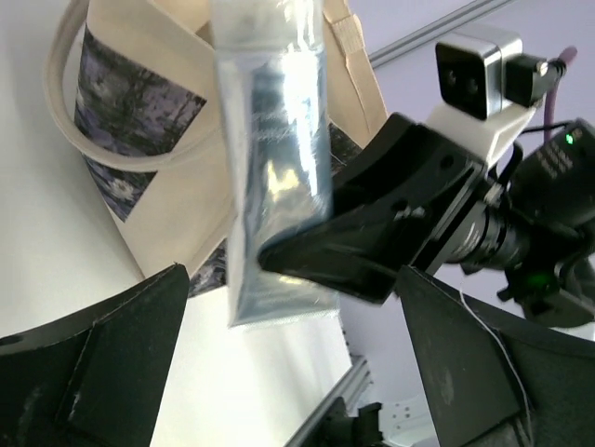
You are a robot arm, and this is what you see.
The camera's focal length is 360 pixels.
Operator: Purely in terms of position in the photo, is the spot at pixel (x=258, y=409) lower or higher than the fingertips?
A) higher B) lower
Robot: B) lower
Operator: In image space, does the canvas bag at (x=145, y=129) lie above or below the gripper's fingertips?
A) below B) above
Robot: B) above
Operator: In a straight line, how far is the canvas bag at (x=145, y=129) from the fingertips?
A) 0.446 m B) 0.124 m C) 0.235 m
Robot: C) 0.235 m
